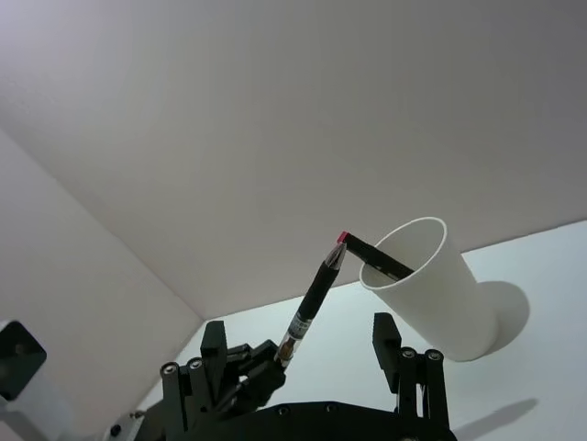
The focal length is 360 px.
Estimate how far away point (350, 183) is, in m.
0.46
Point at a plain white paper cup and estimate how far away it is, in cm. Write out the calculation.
Location: (438, 300)
Edges: (409, 324), (463, 261)
Size in pixels = sqrt((463 - 409)^2 + (324 - 261)^2) = 83 px
Actual size: about 7.2 cm
Depth = focal length * actual size / size in pixels = 360 * 7.2 / 83 = 31.2 cm
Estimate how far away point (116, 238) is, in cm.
81.6
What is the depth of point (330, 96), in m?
0.40
